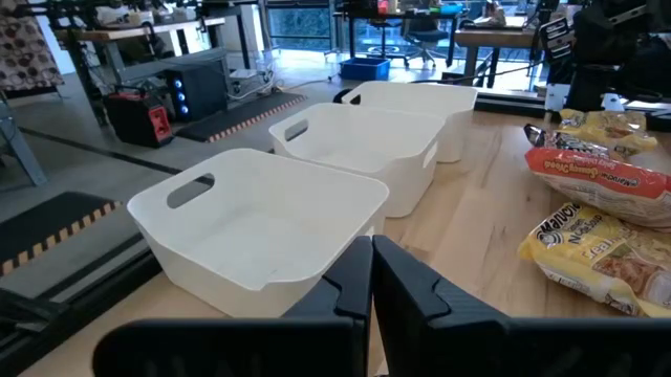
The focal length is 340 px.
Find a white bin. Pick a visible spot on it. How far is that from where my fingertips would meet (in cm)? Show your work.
Where the fingertips would meet: pixel (370, 251), depth ≈ 11.0 cm
White bin: pixel (247, 244), depth ≈ 34.8 cm
Forward = object depth - fingertip depth = 34.8 - 11.0 = 23.8 cm
Right of the fingertips ≈ -10.3 cm
Down from the fingertips ≈ 3.4 cm
Straight-line distance = √(forward² + right² + down²) = √(23.8² + (-10.3)² + 3.4²) = 26.2 cm
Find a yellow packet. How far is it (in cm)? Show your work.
Location: (611, 129)
Edges: (559, 131), (647, 134)
Size in pixels = √((647 - 559)² + (134 - 131)²) = 88 px
Physical size ≈ 12.5 cm
Distance = focal length · physical size / size in pixels = 340 · 12.5 / 88 = 48.3 cm
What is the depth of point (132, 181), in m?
2.24
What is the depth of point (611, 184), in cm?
29.5
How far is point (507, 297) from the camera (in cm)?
27.8
